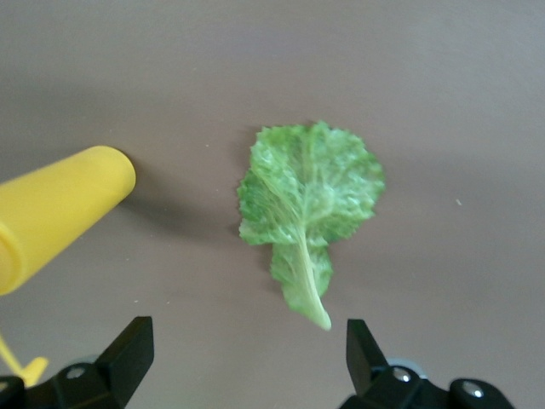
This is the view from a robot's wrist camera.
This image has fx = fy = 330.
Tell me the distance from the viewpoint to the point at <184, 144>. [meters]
0.263 meters.
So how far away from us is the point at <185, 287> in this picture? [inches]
12.6 inches.
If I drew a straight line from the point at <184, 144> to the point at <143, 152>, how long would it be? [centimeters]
3.5 centimeters.
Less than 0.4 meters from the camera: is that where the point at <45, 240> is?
Yep.
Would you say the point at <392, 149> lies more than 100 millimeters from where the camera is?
Yep.
